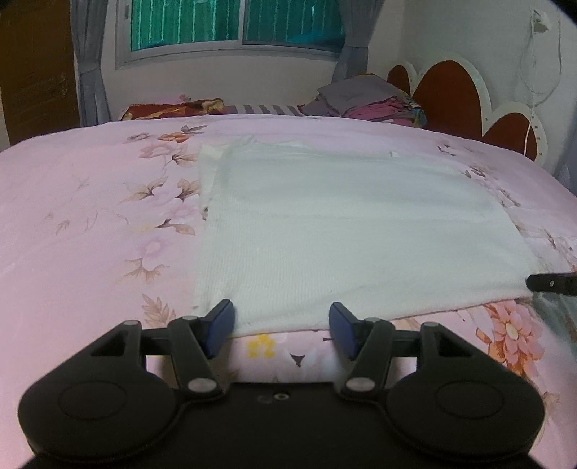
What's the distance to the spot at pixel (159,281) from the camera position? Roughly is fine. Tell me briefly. Depth: 6 inches.
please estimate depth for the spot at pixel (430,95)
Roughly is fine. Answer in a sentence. The depth is 49 inches.
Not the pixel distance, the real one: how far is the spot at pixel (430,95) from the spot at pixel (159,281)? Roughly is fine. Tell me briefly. 68 inches or so.
